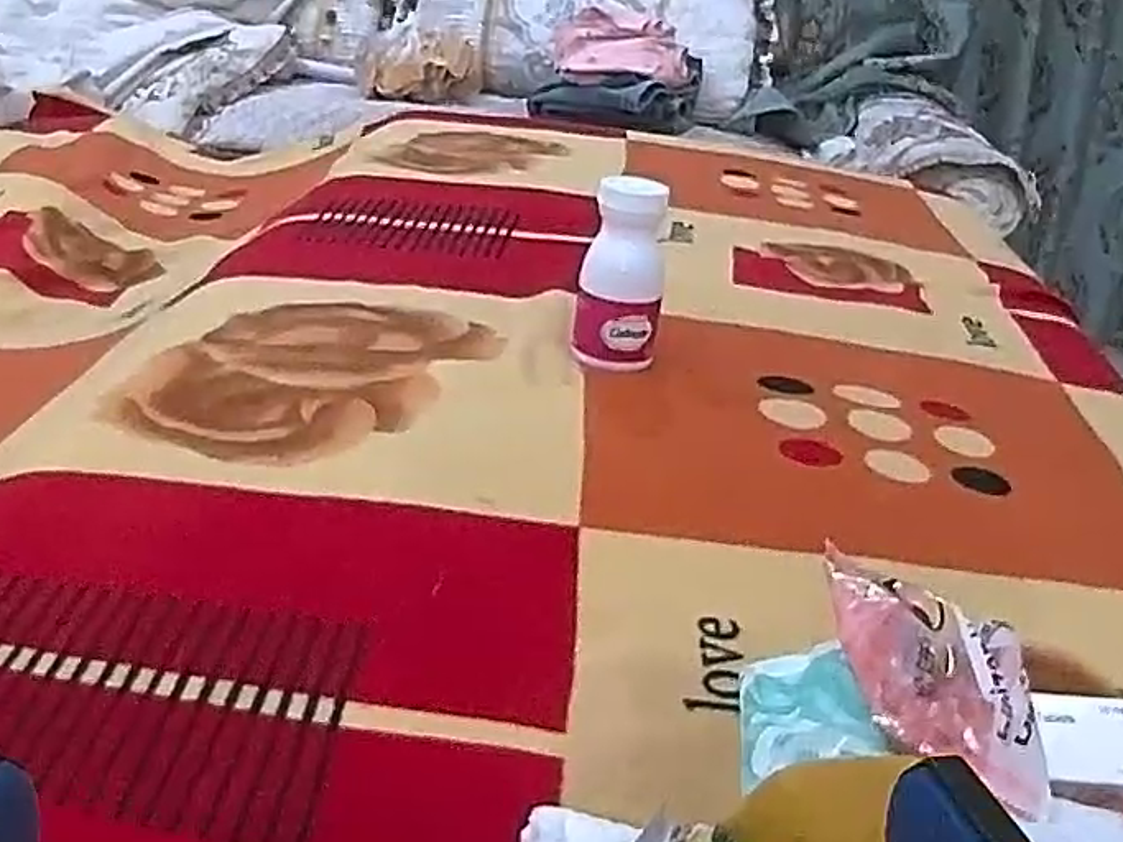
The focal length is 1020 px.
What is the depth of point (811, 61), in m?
1.722
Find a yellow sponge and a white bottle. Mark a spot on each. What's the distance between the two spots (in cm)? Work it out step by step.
Yellow sponge: pixel (809, 836), depth ≈ 21.3 cm
White bottle: pixel (619, 278), depth ≈ 54.6 cm
Offset across the image ≈ 19.6 cm
Depth offset = 54.6 − 21.3 = 33.3 cm
Straight-line distance = √(offset across the image² + depth offset²) = √(19.6² + 33.3²) = 38.6 cm
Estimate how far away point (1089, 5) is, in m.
1.657
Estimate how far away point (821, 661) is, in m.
0.321
